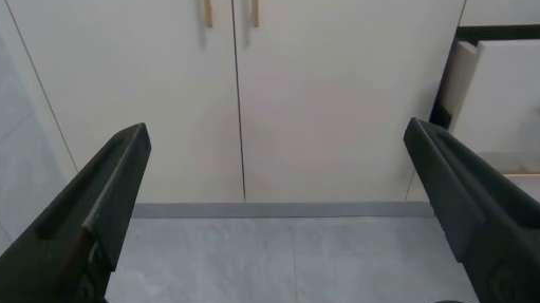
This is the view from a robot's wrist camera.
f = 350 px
Is the surface at (488, 13) more in the foreground than the surface at (135, 251)? True or false? True
What's the 3D distance the surface at (526, 11) to the surface at (135, 251)? 1004 millimetres
Now find how far the surface at (398, 206) is from the surface at (92, 45). 849 millimetres
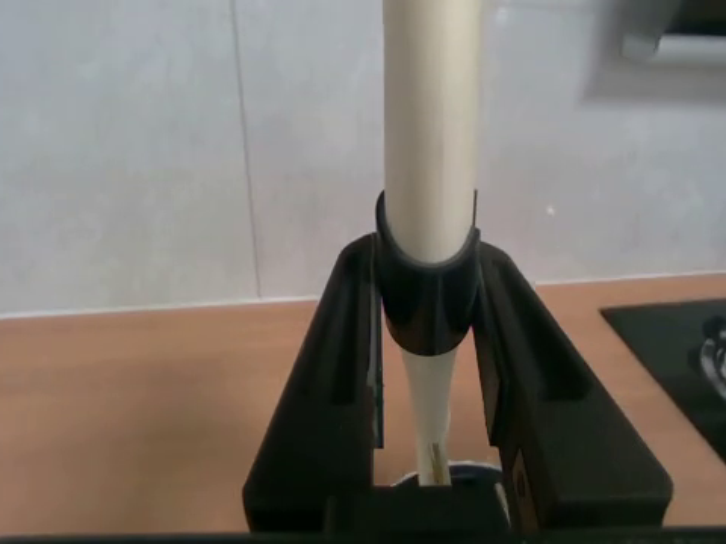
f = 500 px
Is the surface at (77, 438) more in the foreground than the surface at (147, 327)? True or false? True
What's the 3D distance the surface at (77, 438) to the surface at (147, 327)? 169 millimetres
Now find how far the surface at (6, 304) is from the surface at (684, 80). 889 millimetres
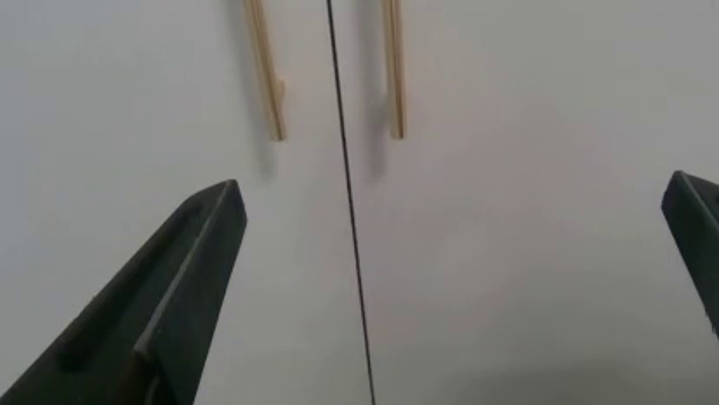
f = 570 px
Is the surface at (495, 105) more in the foreground than the surface at (523, 398)? True or false? True
What's the 3D distance the surface at (447, 185) to the surface at (582, 89)? 117 millimetres
Now find how far the surface at (237, 44) is from the surface at (495, 105). 174 millimetres
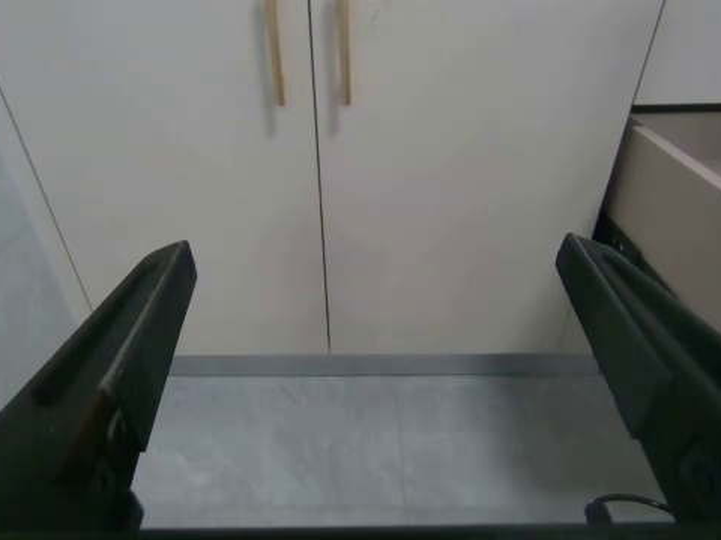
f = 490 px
Is the surface at (574, 359) more in the foreground than the surface at (440, 129)? True or false? False
What's the 3D distance the surface at (281, 248) to the surface at (518, 213)? 359 millimetres
Now find how far the surface at (104, 255) is from the surface at (422, 471). 631 millimetres
